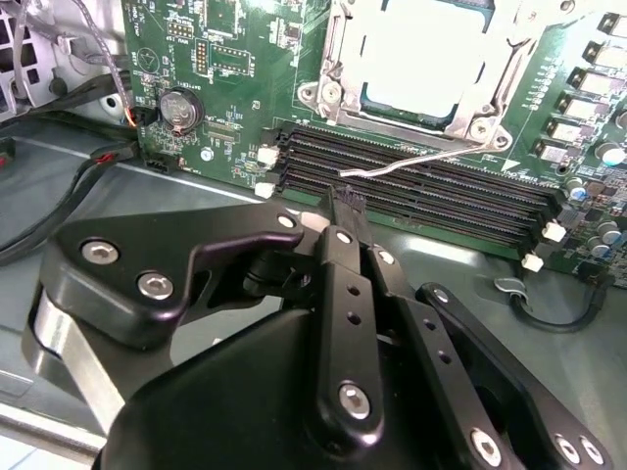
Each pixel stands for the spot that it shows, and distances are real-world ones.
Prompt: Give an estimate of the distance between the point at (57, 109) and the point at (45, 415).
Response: 19.8 cm

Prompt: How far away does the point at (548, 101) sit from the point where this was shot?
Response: 16.5 cm

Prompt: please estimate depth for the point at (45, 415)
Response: 11.1 cm

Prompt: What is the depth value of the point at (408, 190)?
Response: 20.3 cm

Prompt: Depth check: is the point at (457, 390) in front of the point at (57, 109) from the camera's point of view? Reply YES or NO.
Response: YES

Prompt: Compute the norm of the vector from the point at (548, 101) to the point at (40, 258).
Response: 23.0 cm

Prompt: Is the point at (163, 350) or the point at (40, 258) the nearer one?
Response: the point at (163, 350)

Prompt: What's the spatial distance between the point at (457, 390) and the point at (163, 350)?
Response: 5.8 cm

